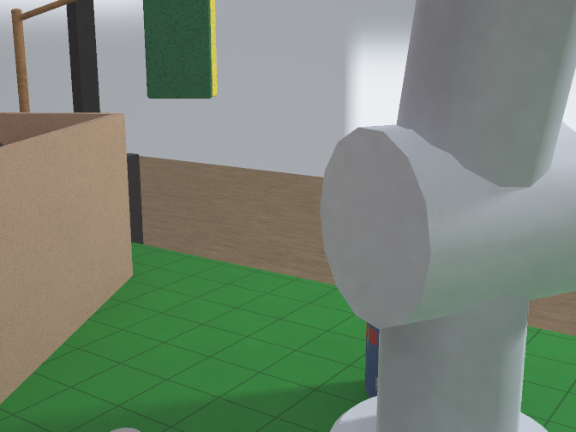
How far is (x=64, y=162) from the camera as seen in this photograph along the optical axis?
0.597 metres

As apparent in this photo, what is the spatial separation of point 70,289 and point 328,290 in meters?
0.251

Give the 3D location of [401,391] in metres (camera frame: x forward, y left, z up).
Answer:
(0.364, -0.055, -0.085)

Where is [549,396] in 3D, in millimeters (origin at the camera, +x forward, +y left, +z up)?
(519, -179, -124)

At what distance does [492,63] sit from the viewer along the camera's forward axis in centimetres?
30.1

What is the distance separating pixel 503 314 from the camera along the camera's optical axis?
1.132ft

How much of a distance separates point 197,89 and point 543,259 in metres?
0.529

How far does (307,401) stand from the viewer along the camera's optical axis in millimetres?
509

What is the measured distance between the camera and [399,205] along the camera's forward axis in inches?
12.64

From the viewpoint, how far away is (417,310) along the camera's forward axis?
12.69 inches

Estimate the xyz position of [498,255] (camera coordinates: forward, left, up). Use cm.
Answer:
(32.3, -9.0, -1.7)

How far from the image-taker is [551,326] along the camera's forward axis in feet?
9.092

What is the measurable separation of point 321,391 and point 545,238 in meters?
0.241

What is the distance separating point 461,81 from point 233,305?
0.423 meters

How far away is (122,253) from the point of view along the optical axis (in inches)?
29.17

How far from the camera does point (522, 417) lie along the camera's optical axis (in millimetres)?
419

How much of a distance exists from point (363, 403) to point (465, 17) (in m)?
0.233

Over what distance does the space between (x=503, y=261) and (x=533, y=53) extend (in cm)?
8.8
